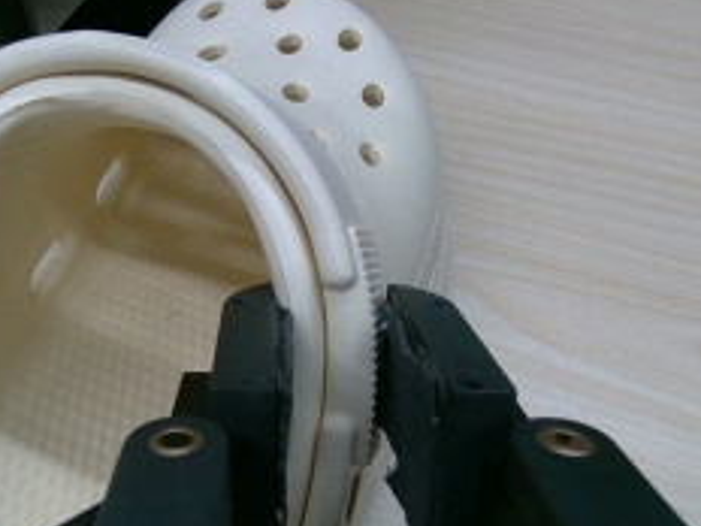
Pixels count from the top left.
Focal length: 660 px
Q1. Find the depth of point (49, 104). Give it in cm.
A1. I'd say 10.8 cm.

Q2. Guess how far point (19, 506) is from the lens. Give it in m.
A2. Estimated at 0.151 m.

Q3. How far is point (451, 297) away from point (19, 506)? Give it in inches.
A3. Looks like 5.4 in.

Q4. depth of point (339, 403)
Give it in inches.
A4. 3.8 in.

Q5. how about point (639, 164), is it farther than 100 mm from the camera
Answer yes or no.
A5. yes

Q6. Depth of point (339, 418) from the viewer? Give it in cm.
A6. The depth is 9.5 cm.

